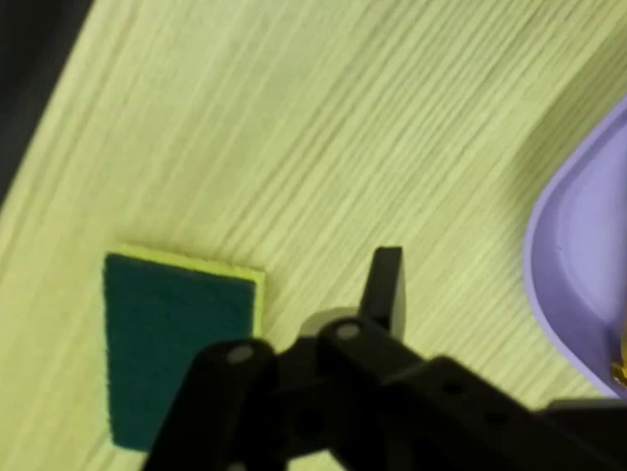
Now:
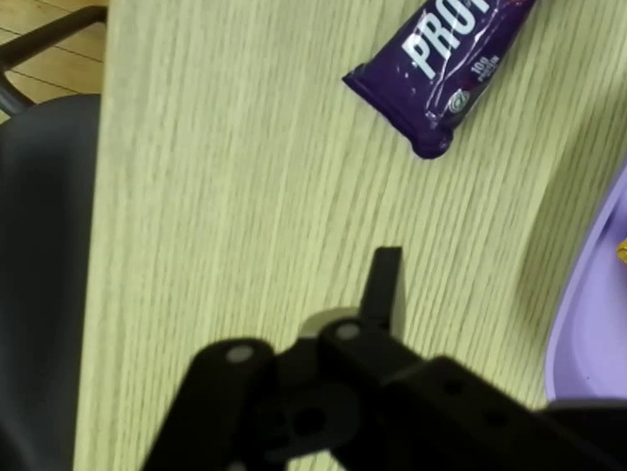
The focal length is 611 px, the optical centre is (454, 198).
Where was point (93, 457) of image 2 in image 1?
[54, 137]
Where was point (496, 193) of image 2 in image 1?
[555, 27]
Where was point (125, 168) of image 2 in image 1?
out of view
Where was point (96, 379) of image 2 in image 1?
[88, 57]
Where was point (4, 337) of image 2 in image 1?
out of view
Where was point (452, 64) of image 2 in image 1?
out of view
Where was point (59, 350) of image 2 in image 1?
[29, 80]
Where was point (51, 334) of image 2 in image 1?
[27, 61]
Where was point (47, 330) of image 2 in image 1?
[24, 55]
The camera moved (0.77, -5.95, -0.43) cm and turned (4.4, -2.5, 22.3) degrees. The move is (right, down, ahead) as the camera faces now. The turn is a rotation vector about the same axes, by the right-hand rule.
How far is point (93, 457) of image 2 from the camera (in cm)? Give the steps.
Same point in image 1: (54, 137)
Lens distortion: small
With the camera's turn undone = (54, 137) rotated by (-4.4, 2.5, -22.3) degrees = (104, 332)
Disparity in y = 332 - 457 = -125 px
Pixels from centre = 332 - 198 = 134 px
Depth = (focal length * move down - pixels from centre * move ahead) / disparity = (611 * (-5.95) - 134 * (-0.43)) / (-125) = (-3635.45 - (-57.62)) / (-125) = -3577.83 / (-125) = 28.6 cm
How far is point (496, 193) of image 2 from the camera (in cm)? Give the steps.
Same point in image 1: (555, 27)
Lens distortion: small
With the camera's turn undone = (555, 27) rotated by (-4.4, 2.5, -22.3) degrees = (517, 45)
Disparity in y = 45 - 193 = -148 px
Pixels from centre = 45 - 198 = -153 px
Depth = (focal length * move down - pixels from centre * move ahead) / disparity = (611 * (-5.95) - (-153) * (-0.43)) / (-148) = (-3635.45 - 65.79) / (-148) = -3701.24 / (-148) = 25.0 cm
